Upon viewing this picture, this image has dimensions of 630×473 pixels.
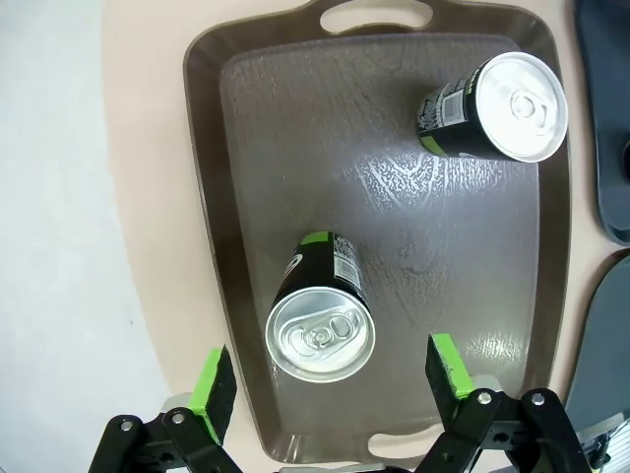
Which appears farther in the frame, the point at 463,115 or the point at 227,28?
the point at 227,28

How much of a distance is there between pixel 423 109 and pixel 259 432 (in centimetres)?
30.1

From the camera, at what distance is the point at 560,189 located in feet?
0.790

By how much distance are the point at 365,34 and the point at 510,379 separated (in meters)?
0.340

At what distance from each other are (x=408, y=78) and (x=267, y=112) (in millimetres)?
107

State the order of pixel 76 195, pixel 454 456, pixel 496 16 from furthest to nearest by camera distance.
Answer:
pixel 76 195 > pixel 496 16 > pixel 454 456

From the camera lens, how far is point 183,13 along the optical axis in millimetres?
219

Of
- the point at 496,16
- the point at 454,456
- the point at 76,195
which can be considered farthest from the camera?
the point at 76,195

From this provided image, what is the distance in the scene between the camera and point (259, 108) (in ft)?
0.797

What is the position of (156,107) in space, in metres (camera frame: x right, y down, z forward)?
(-0.130, -0.115, 0.242)

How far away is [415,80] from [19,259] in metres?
0.417

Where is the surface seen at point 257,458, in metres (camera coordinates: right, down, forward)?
(-0.071, 0.226, 0.345)

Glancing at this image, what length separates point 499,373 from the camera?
0.308 meters

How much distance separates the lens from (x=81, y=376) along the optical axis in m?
0.323

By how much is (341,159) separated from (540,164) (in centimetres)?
16.8

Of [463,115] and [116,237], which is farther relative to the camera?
[116,237]

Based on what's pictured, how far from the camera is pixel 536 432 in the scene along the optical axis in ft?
0.249

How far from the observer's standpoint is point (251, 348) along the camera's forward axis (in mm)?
286

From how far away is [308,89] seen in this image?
0.782 feet

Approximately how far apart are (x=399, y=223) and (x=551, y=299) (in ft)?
0.525

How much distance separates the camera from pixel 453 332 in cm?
29.4

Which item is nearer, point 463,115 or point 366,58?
point 463,115

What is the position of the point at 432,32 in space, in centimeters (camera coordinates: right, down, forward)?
(8.4, -16.8, 22.3)
